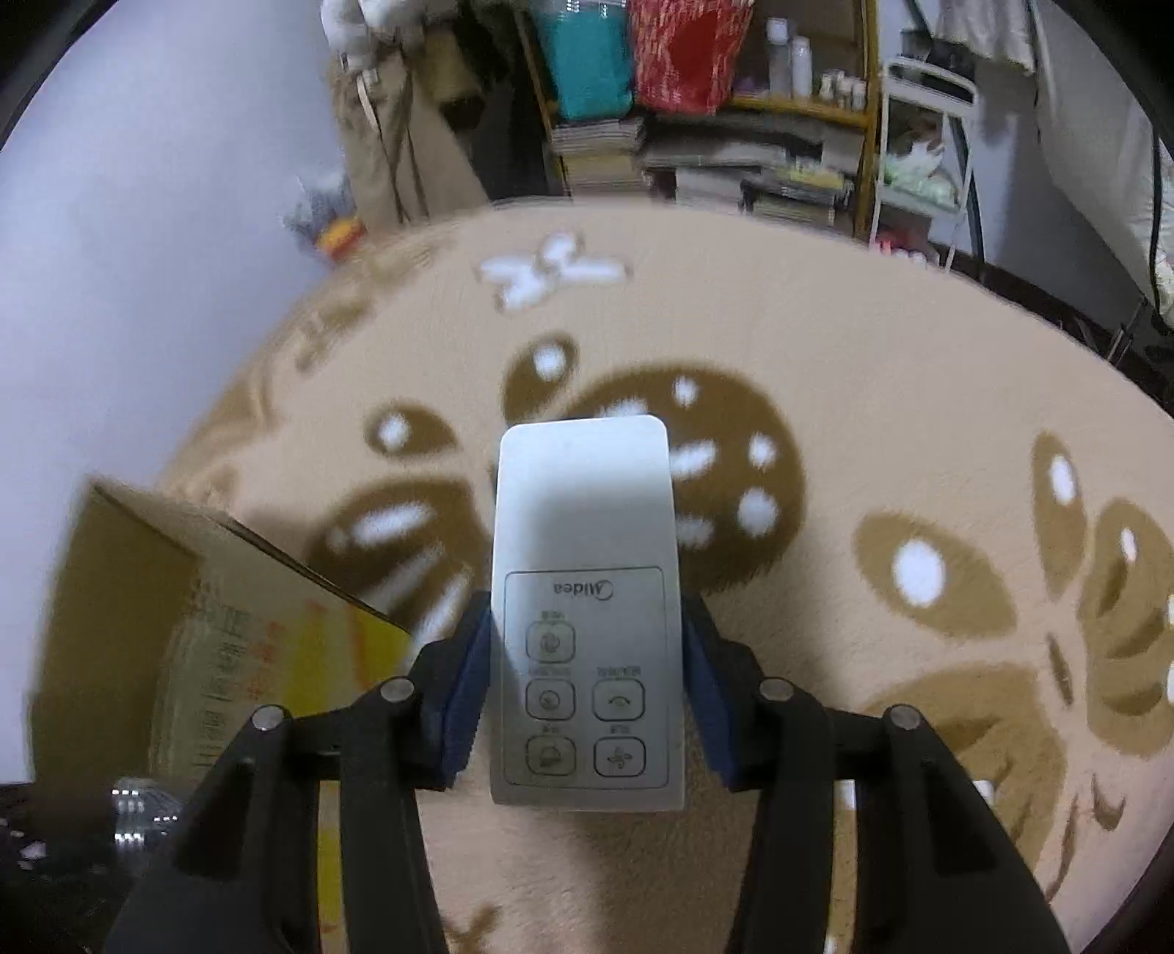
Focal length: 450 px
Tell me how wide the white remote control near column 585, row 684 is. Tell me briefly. I'd put it at 4.6 cm.
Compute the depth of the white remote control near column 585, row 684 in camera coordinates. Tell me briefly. I'd estimate 9.9 cm.
